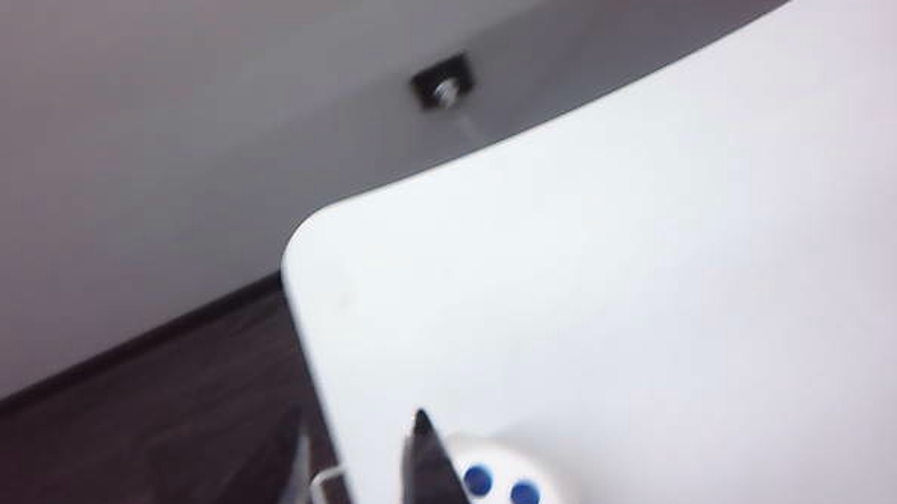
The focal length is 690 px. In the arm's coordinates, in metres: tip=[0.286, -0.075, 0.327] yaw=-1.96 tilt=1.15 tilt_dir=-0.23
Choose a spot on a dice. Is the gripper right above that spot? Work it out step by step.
Dice: pixel (509, 489)
Going straight down, the gripper lands: below the picture
Error right in the picture ≈ -0.041 m
Error up in the picture ≈ 0.046 m
Picture right, in the arm's axes = (cos(yaw), sin(yaw)) = (cos(-1.96), sin(-1.96)) = (-0.379, -0.925)
Picture up, in the arm's axes = (-sin(yaw), cos(yaw)) = (0.925, -0.379)
Move = error right × picture right + error up × picture up = -0.041 × (-0.379, -0.925) + 0.046 × (0.925, -0.379) = (0.058, 0.020) m
New position = tip + move = (0.286, -0.075) + (0.058, 0.020) = (0.344, -0.055) m
Length of the move = √(0.058² + 0.020²) = 0.061 m
Lined up (within 0.02 m)? 0.061 ≥ 0.02, so no
